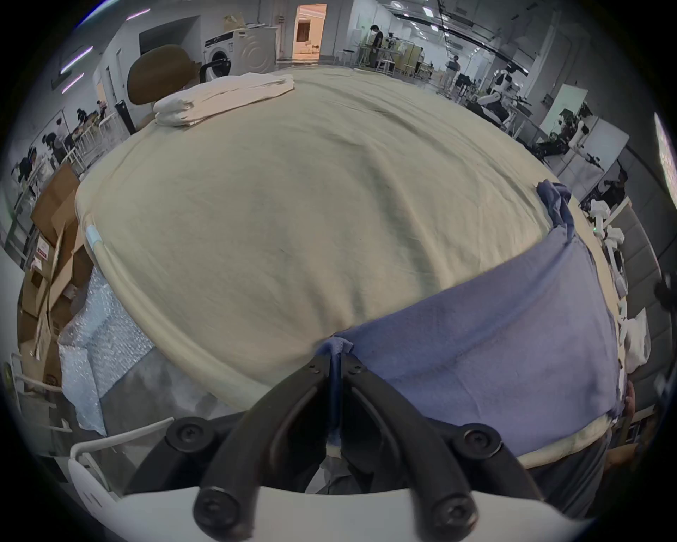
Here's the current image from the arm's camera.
Of the pair point (209, 123) and point (374, 266), the one farther out is point (209, 123).
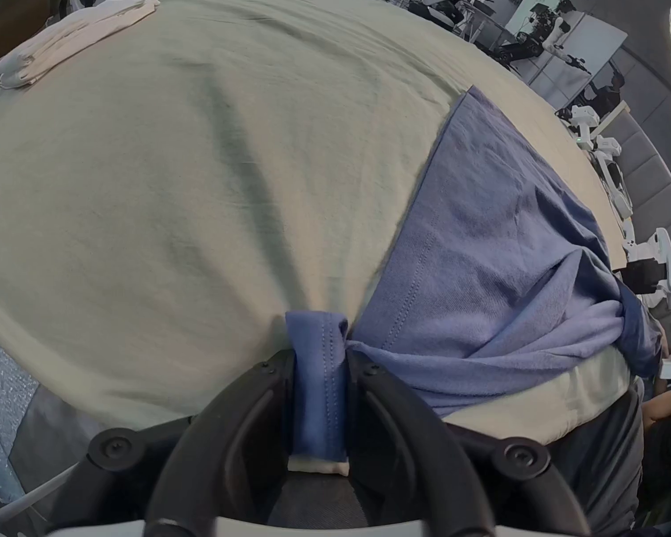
Of the pair point (490, 99) and point (171, 236), the one farther out is point (490, 99).
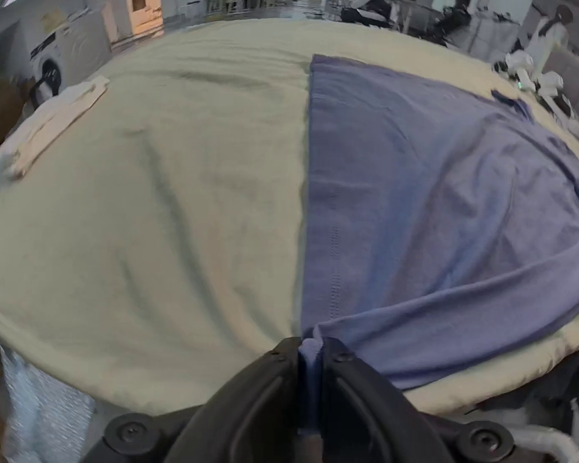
Of the pair point (195, 298) and point (419, 338), the one farther out is point (195, 298).
